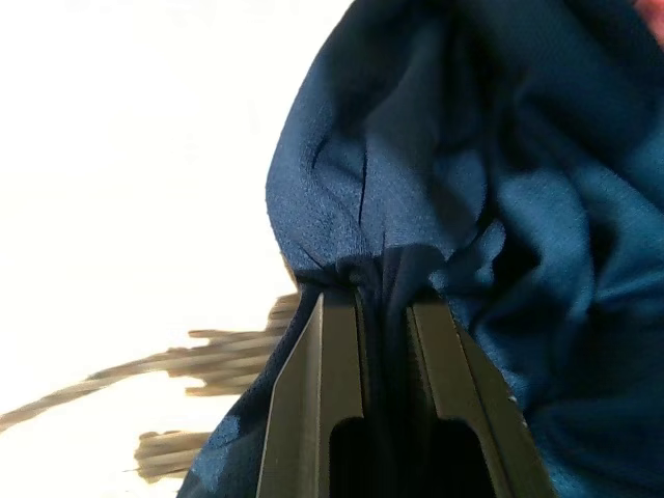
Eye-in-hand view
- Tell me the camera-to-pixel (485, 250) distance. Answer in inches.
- 5 inches, roughly.
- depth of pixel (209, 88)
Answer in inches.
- Close to 6 inches.
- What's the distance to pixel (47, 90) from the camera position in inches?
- The depth is 6 inches.
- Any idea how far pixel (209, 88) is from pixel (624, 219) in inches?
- Approximately 6 inches.
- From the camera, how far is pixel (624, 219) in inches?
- That's 5 inches.
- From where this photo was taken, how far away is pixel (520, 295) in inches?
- The camera is 5 inches from pixel (520, 295).
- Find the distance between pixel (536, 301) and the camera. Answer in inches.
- 5 inches from the camera.
